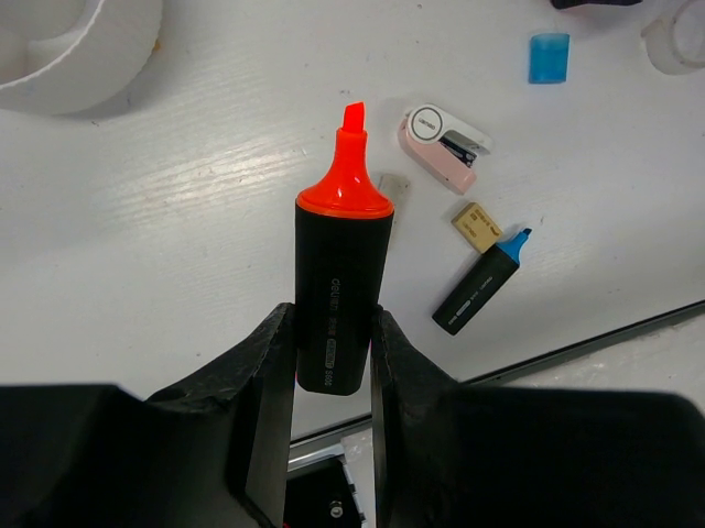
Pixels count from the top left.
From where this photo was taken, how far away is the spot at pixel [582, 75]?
The depth is 0.316 metres.
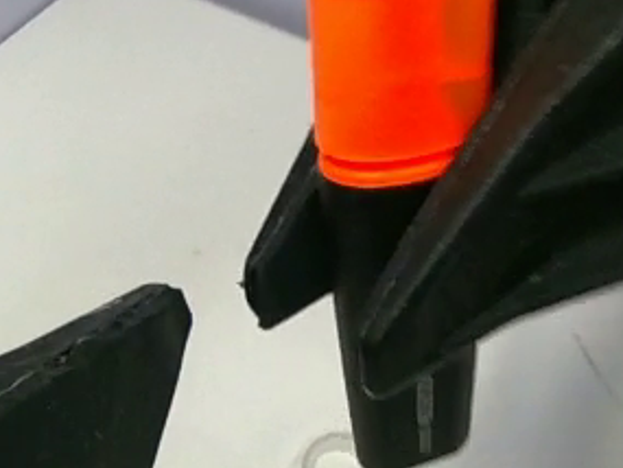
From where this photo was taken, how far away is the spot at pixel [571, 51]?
The depth is 0.122 metres.
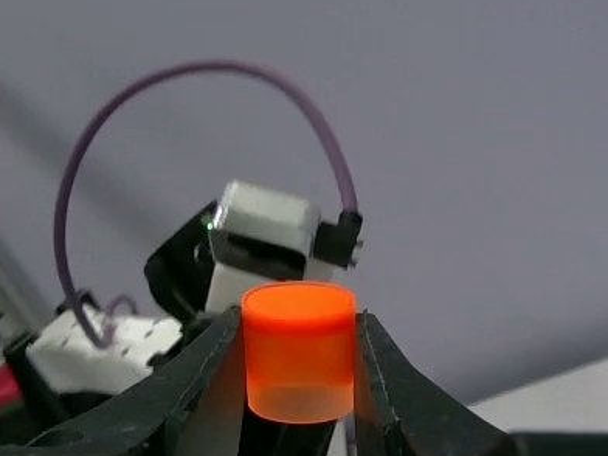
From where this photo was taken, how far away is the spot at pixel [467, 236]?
The depth is 0.775 metres.
